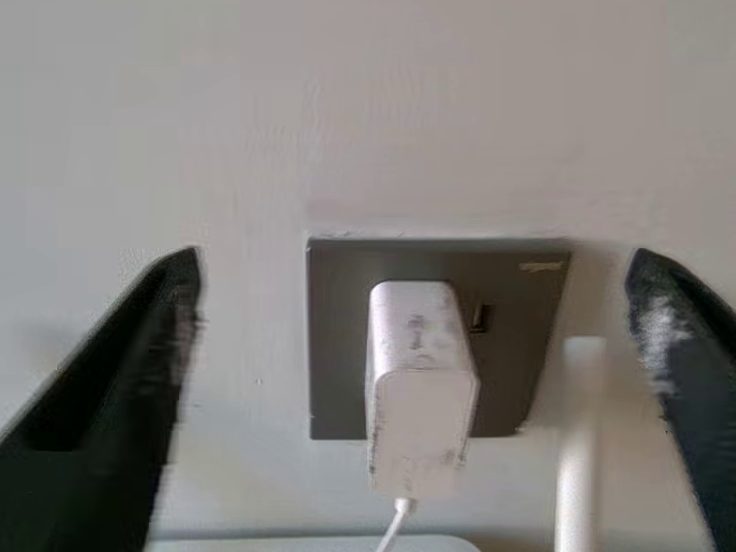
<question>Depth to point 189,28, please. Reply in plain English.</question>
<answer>184 millimeters.</answer>
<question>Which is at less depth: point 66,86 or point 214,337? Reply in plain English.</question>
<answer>Point 66,86 is nearer.</answer>
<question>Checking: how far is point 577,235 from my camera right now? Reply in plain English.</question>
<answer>That's 227 millimeters.</answer>
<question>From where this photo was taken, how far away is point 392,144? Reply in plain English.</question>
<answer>Close to 207 millimeters.</answer>
